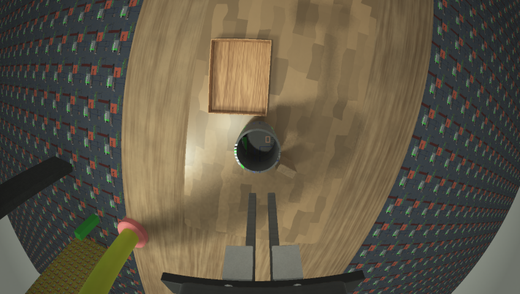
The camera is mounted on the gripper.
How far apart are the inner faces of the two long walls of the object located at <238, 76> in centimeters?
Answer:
About 9.6 centimetres
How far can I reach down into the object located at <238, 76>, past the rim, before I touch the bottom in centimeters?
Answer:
About 1.8 centimetres
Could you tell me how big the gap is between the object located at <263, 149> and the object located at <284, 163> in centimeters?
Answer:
About 1.2 centimetres
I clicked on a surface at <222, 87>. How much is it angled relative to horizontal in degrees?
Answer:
About 0°
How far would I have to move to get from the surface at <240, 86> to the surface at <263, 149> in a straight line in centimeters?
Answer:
About 11.9 centimetres
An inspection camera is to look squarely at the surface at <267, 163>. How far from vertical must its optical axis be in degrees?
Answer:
About 89°
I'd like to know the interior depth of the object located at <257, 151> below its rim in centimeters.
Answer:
About 7.2 centimetres
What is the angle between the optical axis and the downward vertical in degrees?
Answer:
About 17°
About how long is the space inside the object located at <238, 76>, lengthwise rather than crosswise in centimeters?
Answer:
About 12.4 centimetres
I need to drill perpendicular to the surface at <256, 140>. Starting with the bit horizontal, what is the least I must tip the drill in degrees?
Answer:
About 90°
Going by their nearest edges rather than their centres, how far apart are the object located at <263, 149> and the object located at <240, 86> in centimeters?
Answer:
About 1.1 centimetres
